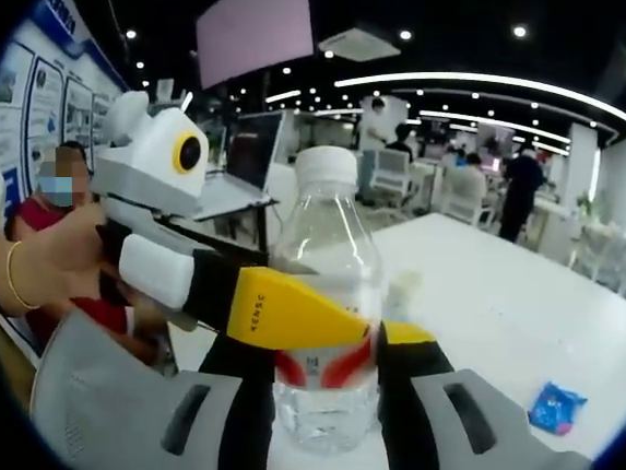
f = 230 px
How far apart, point to point, are the point at (235, 31) and the point at (313, 98)? (in centimetres) Round it.
Approximately 489 centimetres
How far apart, point to point, are the point at (160, 291) and the point at (391, 305)? (in centimetres) Round it.
Approximately 42 centimetres
How far apart, point to point, are the point at (420, 51) and the point at (458, 328)? (in centimetres) Round it.
Approximately 415 centimetres
Estimate the depth separation of the point at (342, 106) relative to the point at (235, 31). (in centimetres) Round it.
Approximately 417 centimetres
Between the point at (160, 291) and the point at (313, 98), which is nearer the lens?
The point at (160, 291)
